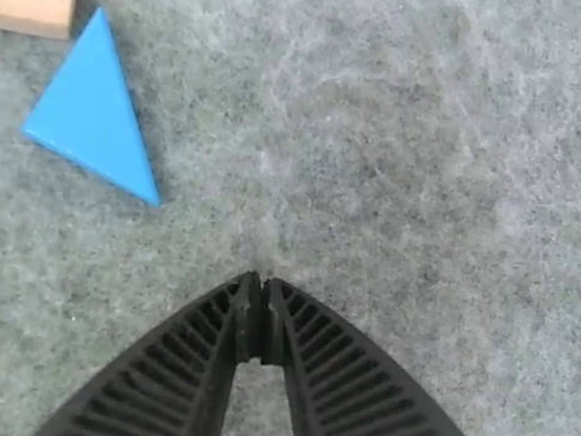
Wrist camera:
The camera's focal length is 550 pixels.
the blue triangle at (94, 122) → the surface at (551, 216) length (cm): 14.6
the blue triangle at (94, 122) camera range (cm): 12.8
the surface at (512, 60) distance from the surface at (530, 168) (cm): 3.7
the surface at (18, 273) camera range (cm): 12.9
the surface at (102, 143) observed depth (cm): 12.9
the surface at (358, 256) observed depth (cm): 16.0
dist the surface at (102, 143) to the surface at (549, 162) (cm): 14.3
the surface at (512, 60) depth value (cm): 18.4
